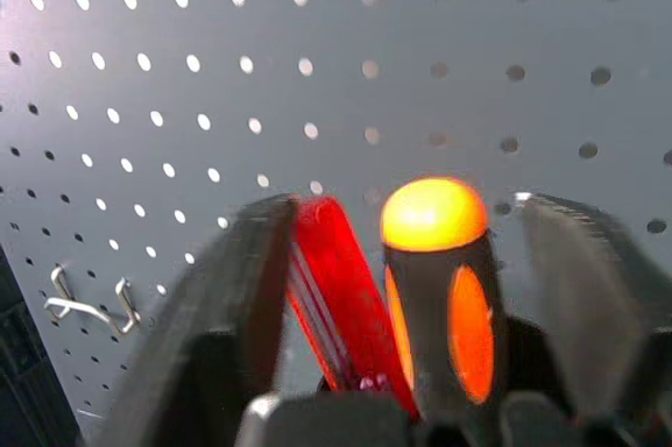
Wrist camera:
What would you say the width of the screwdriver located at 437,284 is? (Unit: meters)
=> Roughly 0.026 meters.
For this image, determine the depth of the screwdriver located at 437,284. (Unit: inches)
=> I'd estimate 3.9 inches.
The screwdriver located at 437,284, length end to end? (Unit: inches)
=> Somewhere around 2.1 inches.
